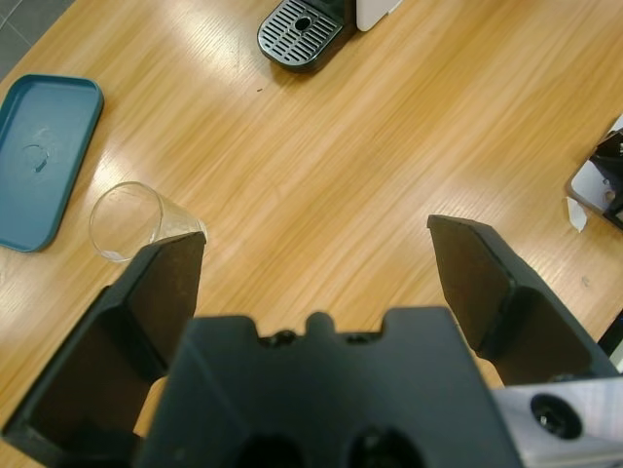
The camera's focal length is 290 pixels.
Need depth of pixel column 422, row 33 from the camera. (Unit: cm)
roughly 33.2 cm
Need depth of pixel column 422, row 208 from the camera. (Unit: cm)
roughly 30.1 cm
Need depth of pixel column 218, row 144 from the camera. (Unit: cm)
roughly 34.6 cm
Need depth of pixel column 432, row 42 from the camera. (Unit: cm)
roughly 32.8 cm
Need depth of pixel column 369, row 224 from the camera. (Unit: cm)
roughly 30.6 cm
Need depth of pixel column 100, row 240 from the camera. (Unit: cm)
roughly 27.2 cm
